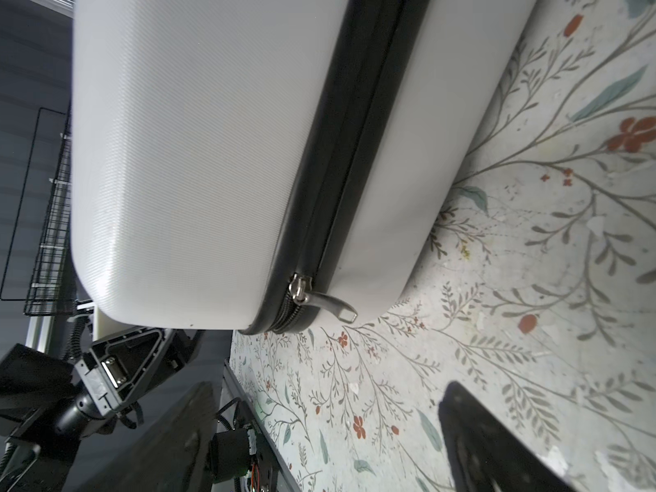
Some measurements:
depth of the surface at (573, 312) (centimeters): 13.4
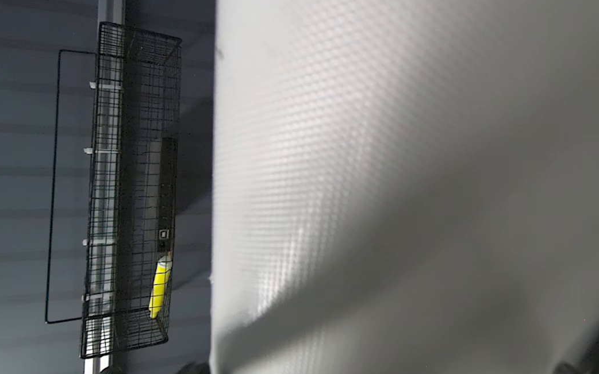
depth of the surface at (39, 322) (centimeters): 65.4
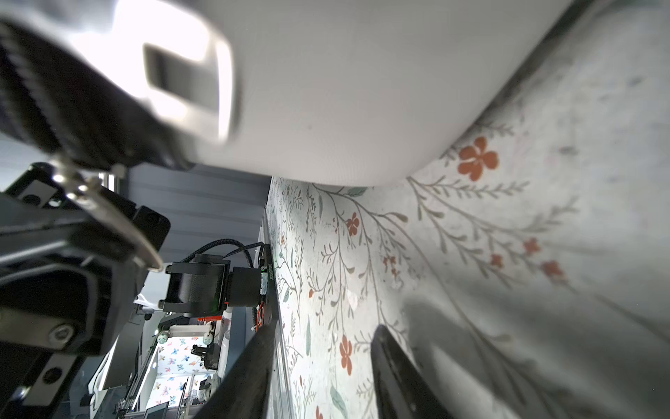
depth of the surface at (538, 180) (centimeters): 6.3
